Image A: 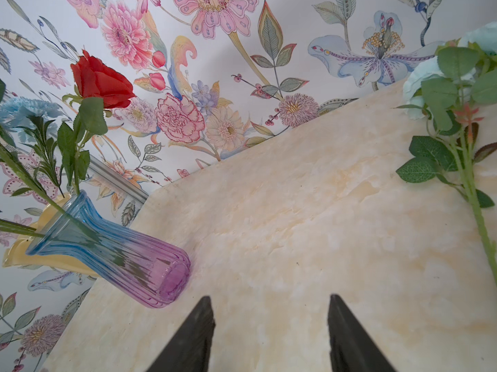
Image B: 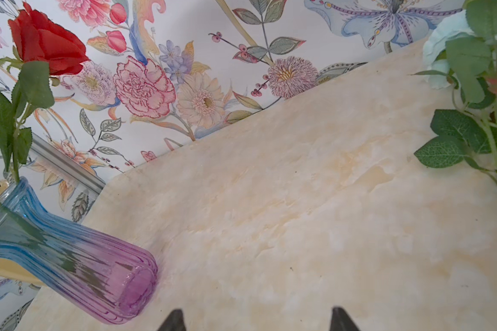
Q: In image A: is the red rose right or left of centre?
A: Left
